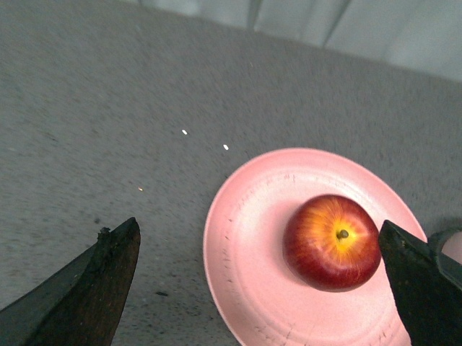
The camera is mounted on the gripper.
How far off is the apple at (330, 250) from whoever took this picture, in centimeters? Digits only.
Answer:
22
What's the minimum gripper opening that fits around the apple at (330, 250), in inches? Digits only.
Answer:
3
